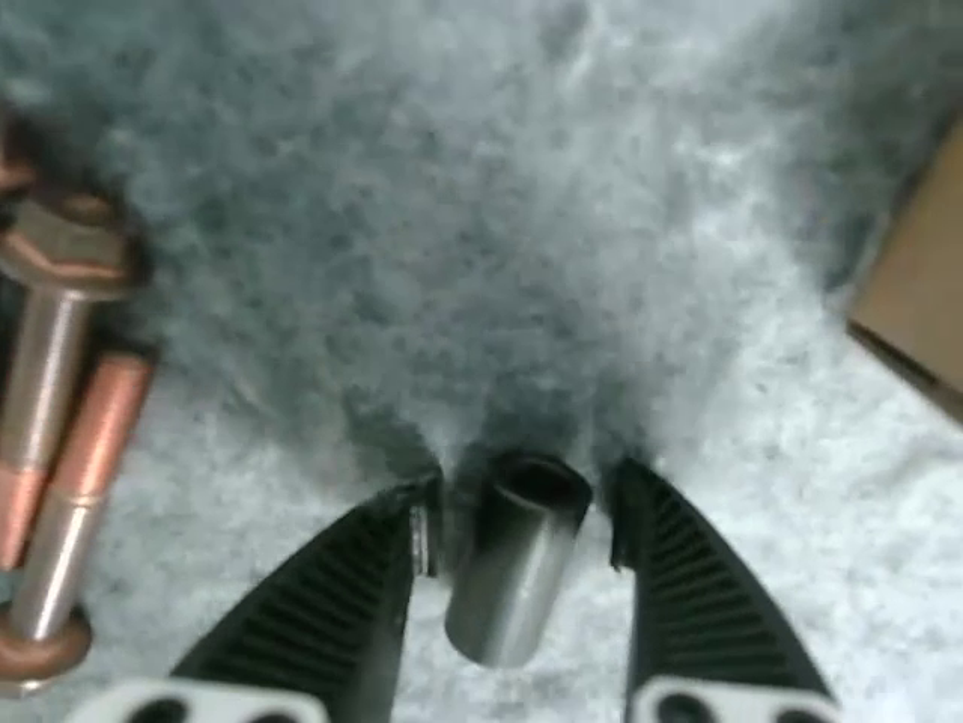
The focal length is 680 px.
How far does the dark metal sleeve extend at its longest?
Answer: 36 millimetres.
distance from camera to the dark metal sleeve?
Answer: 103 millimetres.
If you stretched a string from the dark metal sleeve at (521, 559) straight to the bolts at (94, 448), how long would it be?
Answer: 69 millimetres.
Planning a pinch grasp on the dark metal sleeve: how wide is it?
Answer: 15 millimetres.
